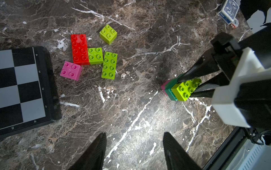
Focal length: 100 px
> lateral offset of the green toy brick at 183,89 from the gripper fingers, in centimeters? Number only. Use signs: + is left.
-10.3
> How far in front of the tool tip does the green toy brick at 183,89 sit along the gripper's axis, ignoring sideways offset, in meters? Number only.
0.103
